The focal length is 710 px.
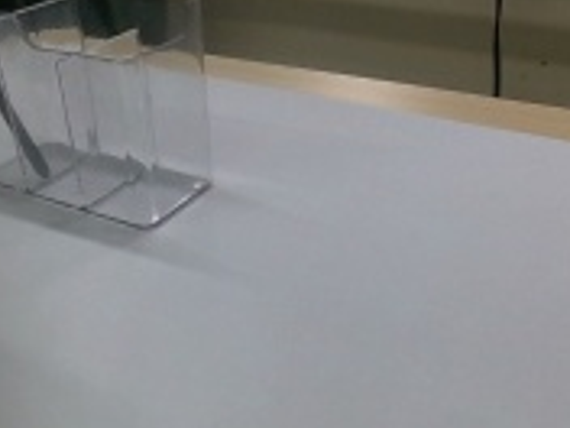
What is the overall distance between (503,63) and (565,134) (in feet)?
3.64

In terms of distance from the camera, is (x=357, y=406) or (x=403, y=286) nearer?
(x=357, y=406)

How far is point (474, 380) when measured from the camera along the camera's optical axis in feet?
0.81

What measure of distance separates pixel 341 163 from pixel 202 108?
8.8 centimetres

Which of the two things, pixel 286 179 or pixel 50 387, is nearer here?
pixel 50 387

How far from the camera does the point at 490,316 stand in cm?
27.8

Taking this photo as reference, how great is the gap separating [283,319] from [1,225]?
0.16 metres

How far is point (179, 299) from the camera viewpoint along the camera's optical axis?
290 mm

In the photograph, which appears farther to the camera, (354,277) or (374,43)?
(374,43)

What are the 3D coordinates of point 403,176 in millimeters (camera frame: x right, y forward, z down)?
(62, 380, -20)

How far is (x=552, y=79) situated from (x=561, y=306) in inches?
51.86

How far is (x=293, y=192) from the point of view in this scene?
0.37 m

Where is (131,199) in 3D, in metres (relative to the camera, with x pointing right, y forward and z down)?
(-0.074, 0.334, -0.007)

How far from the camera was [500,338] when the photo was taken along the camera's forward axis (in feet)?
0.87

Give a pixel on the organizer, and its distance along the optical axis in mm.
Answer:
[105,92], 307 mm

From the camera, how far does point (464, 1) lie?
1.48 metres

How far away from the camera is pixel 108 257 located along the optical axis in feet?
1.05

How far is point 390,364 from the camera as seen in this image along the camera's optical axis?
25.5 centimetres
